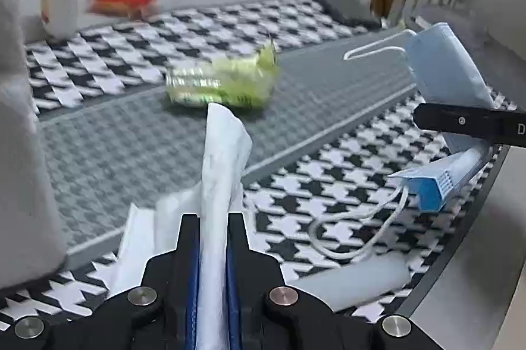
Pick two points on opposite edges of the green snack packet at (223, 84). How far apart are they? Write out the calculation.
Real span ≈ 8.6 cm
Endpoints: (169, 101), (278, 68)
Span in the image = √((278 − 169)² + (101 − 68)²) = 114 px
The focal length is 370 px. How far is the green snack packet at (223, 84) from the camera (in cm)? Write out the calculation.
Depth = focal length × real span ÷ span in the image = 370 × 8.6 ÷ 114 = 27.9 cm
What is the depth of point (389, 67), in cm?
39.1
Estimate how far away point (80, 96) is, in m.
0.27
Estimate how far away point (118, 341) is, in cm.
6.2
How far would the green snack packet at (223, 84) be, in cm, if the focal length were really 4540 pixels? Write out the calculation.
Depth = focal length × real span ÷ span in the image = 4540 × 8.6 ÷ 114 = 342.5 cm
